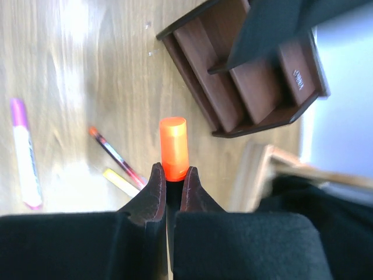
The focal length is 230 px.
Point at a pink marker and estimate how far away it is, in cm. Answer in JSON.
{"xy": [26, 154], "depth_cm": 26.1}
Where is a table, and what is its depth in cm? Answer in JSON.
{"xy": [70, 70], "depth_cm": 28.0}
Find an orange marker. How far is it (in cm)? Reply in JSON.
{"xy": [174, 145], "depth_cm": 12.1}
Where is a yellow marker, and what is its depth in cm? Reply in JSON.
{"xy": [120, 182], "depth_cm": 32.3}
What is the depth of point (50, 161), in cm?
27.6
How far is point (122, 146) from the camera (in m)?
0.321
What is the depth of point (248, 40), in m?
0.112
